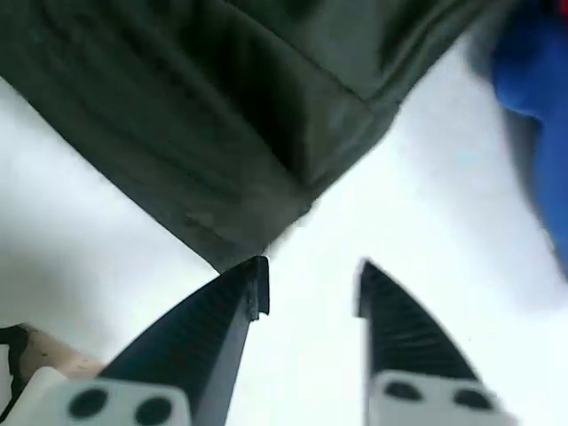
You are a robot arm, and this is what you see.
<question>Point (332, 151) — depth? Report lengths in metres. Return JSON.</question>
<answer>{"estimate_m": 0.159}</answer>
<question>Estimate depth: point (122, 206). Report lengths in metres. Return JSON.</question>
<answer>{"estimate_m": 0.154}</answer>
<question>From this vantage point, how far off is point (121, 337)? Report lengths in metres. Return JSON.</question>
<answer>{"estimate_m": 0.169}</answer>
